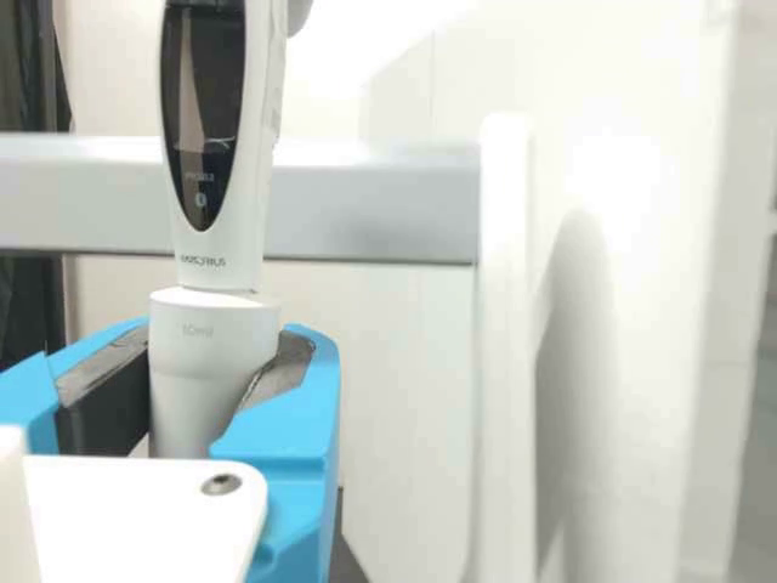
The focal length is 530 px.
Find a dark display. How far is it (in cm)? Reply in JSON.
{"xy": [203, 37], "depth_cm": 9.7}
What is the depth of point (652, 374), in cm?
20.5
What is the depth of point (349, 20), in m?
0.967
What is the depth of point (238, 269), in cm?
10.8
